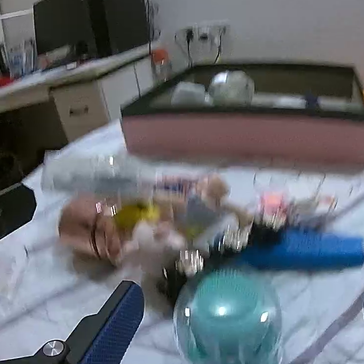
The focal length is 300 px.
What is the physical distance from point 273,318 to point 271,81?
41.8cm

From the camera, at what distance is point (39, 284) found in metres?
0.209

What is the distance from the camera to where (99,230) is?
0.652 feet

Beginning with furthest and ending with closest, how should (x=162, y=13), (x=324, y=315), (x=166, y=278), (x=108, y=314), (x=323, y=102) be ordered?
(x=162, y=13)
(x=323, y=102)
(x=166, y=278)
(x=324, y=315)
(x=108, y=314)

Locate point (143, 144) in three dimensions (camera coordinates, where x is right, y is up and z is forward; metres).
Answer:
(-0.046, 0.044, 0.358)

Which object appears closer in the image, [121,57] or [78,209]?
[78,209]

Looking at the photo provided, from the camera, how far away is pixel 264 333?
12.6cm

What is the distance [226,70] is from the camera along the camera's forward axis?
1.628 ft

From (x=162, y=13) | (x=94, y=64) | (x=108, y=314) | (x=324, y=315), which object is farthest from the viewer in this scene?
(x=162, y=13)

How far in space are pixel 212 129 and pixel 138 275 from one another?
17.2cm

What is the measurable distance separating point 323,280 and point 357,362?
0.059 meters

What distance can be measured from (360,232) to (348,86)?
32.1 cm

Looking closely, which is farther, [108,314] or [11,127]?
[11,127]

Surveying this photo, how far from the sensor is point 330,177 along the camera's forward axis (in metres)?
0.250

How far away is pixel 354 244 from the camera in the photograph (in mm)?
167

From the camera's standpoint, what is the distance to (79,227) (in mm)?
207

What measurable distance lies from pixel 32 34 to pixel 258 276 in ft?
7.573

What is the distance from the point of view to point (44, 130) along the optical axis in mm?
2240

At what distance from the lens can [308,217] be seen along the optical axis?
7.61 inches

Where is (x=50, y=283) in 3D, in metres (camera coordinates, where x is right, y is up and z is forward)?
(-0.104, -0.073, 0.207)

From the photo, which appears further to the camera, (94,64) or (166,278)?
(94,64)

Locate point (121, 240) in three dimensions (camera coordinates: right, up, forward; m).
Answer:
(-0.042, -0.039, 0.200)

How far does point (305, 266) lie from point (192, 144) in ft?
0.636
